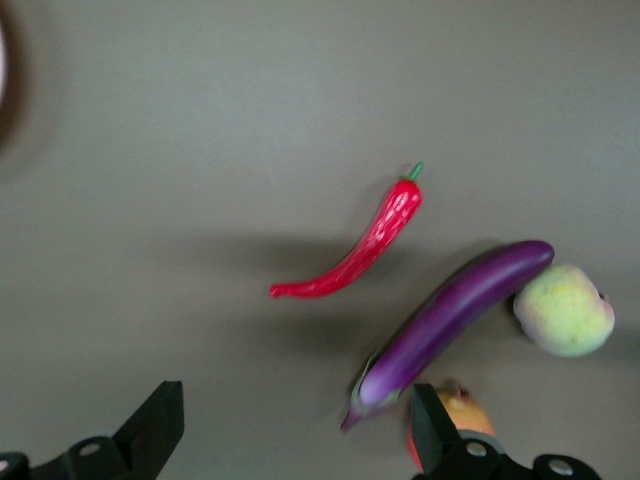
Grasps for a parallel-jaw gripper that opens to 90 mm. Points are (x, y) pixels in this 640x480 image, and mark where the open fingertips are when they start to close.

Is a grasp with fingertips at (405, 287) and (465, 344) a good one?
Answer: Yes

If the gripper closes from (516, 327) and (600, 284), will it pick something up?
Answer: Yes

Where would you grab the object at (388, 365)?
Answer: [[438, 265], [464, 335]]

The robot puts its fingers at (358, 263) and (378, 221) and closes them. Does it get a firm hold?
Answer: No

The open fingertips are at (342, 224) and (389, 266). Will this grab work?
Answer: Yes

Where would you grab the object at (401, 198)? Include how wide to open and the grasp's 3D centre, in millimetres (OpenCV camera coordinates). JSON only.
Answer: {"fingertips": [[344, 236], [376, 269]], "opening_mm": 43, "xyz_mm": [34, 8, 349]}

